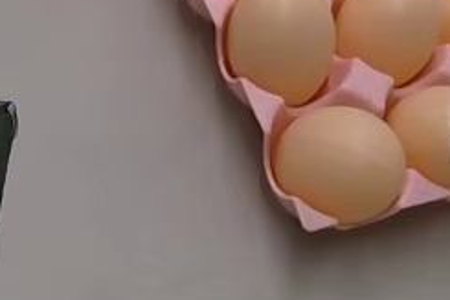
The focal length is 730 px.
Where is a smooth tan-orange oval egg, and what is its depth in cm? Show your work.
Pixel: (337, 159)
Edge pixels: (286, 131), (399, 192)
Size in pixels = sqrt((399 - 286)^2 + (192 - 131)^2) = 128 px
True size: about 4.0 cm
Distance from the camera = focal length * true size / size in pixels = 730 * 4.0 / 128 = 22.8 cm
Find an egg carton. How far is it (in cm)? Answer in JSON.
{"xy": [353, 85], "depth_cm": 25.9}
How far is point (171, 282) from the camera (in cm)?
22.5
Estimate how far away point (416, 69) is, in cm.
27.4
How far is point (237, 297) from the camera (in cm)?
22.7
